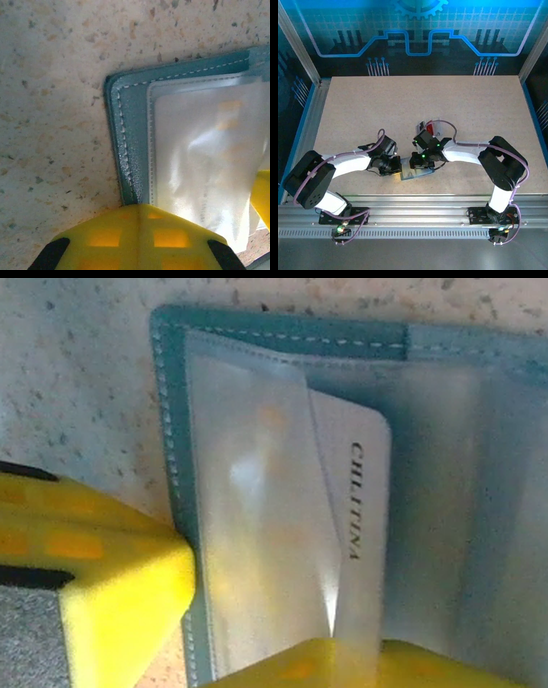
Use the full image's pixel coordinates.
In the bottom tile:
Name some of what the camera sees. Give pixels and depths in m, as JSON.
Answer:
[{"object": "silver-grey card", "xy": [366, 540], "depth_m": 0.086}]

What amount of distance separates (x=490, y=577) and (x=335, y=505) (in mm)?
27

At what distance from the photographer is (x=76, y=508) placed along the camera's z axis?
12.9 cm

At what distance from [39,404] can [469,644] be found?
12.7 centimetres

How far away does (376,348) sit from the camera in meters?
0.087

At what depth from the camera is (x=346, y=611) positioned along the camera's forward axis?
0.091 meters

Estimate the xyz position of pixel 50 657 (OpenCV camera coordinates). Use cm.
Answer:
(-3.7, 2.9, 10.2)

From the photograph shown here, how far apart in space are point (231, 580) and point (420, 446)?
57mm

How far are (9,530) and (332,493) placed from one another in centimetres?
6.2

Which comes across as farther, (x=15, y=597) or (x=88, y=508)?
(x=88, y=508)

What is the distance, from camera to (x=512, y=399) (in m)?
0.074

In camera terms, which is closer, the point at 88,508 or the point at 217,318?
the point at 217,318

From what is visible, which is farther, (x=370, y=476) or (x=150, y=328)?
(x=150, y=328)

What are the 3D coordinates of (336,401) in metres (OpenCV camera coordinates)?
(0.010, -0.012, 0.086)

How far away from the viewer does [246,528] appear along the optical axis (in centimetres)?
11.5

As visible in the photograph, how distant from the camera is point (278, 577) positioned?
0.110 m

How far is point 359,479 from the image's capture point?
0.277 feet

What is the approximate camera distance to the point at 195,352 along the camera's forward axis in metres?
0.113
